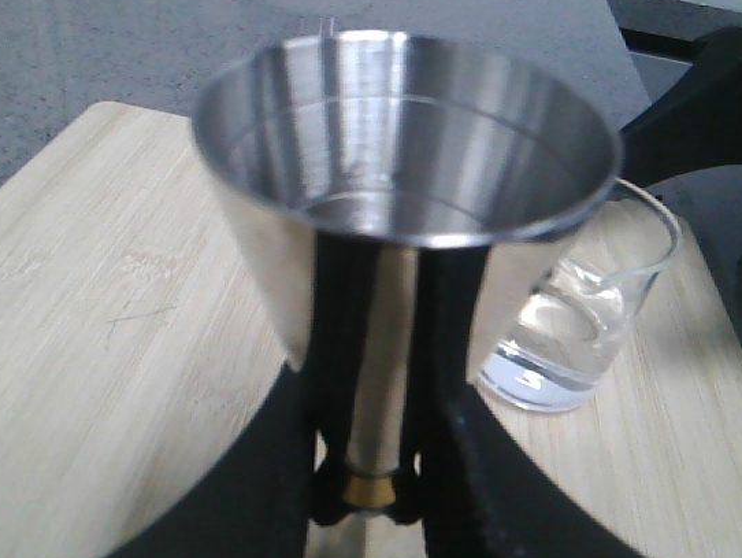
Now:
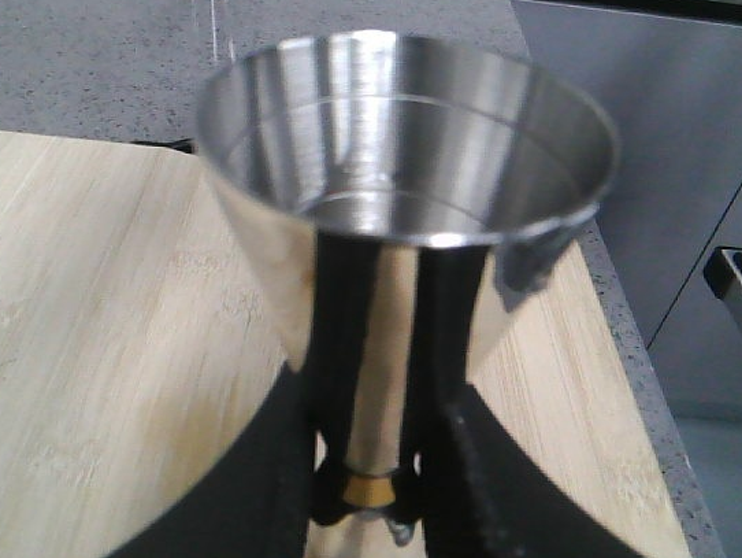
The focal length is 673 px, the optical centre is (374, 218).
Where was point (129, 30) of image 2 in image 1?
[266, 41]
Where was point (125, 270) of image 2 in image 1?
hidden
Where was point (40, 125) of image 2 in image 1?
[187, 114]
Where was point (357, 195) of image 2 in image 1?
moved
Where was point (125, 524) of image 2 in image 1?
hidden
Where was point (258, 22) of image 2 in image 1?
hidden
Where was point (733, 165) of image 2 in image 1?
out of view
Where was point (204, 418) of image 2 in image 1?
hidden
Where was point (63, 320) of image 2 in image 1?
[218, 278]
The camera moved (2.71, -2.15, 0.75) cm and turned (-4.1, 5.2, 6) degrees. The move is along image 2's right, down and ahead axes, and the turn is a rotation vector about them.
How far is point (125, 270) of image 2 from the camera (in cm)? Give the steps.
Match in image 1: hidden, so can't triangulate
Depth ≈ 23.6 cm
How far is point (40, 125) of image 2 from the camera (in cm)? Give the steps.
Match in image 1: (187, 114)
Lens distortion: small
Corrected for the turn = (187, 114) rotated by (4.1, -5.2, -6) degrees = (103, 84)
Parallax in x = 103 − 40 = 63 px
Pixels from centre = 103 − 374 = -271 px
Depth = (focal length × move right − pixels from centre × move ahead) ÷ parallax = (673 × 2.71 − (-271) × 0.75) ÷ 63 = (1823.83 − (-203.25)) ÷ 63 = 2027.08 ÷ 63 = 32.2 cm
